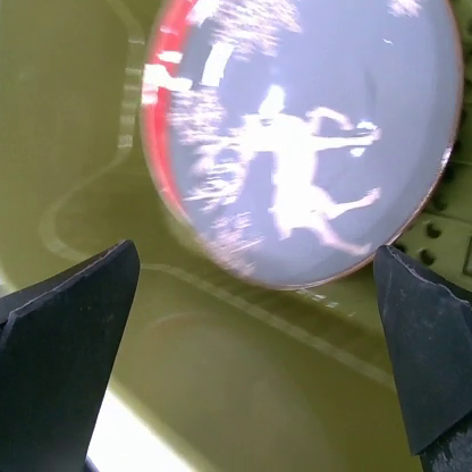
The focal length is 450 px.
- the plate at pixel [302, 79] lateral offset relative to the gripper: right by 23 mm
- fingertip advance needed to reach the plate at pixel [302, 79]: 152 mm
